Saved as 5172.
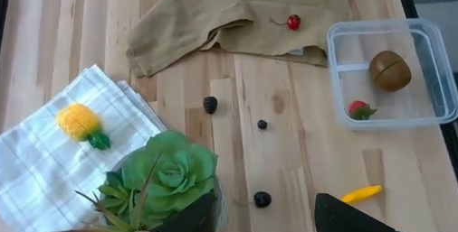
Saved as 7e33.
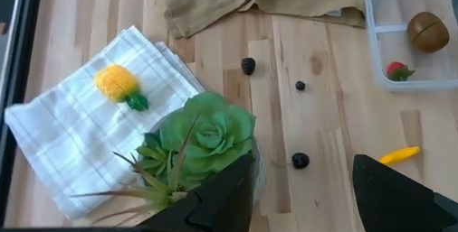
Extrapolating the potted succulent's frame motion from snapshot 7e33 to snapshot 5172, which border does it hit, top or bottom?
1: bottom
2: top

1

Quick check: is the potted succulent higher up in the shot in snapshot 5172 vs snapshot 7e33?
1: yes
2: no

2

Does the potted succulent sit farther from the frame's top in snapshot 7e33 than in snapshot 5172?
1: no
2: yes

1

